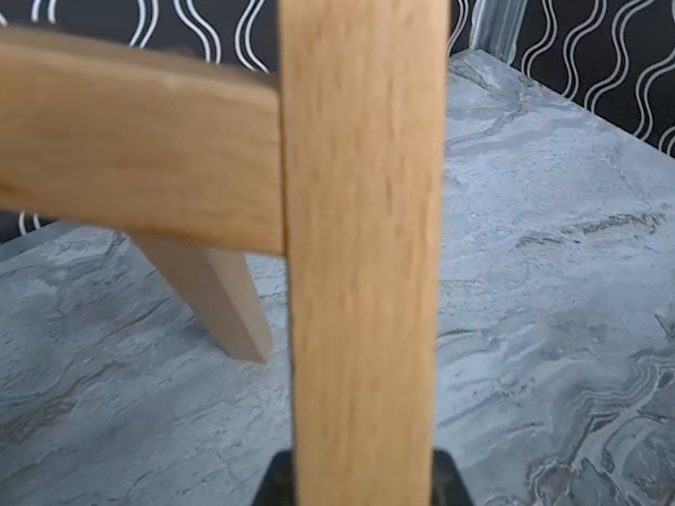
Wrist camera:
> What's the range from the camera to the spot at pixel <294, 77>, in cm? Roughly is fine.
7 cm.
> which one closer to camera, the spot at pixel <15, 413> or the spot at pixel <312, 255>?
The spot at pixel <312, 255>.
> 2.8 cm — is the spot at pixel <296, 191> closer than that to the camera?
No.
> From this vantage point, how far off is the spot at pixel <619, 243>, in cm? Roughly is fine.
37 cm.
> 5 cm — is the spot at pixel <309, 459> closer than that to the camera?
No.
